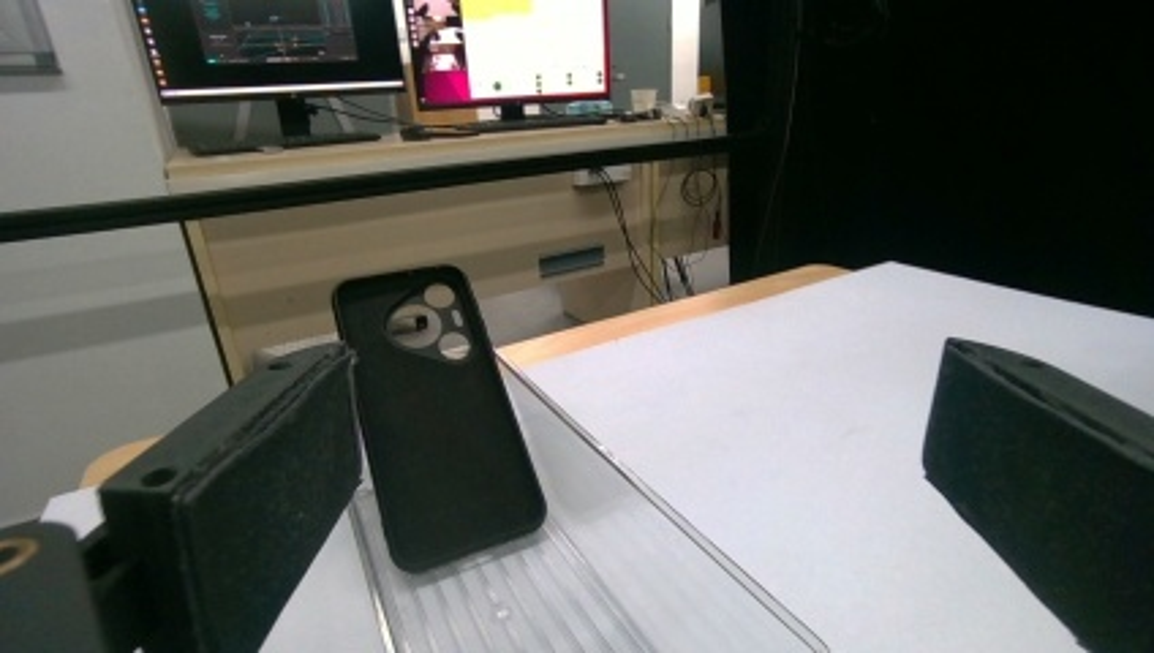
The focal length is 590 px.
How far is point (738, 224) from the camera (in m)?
1.650
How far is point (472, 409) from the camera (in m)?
0.319
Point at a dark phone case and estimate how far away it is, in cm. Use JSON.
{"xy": [450, 466], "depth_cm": 30.0}
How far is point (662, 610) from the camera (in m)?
0.253
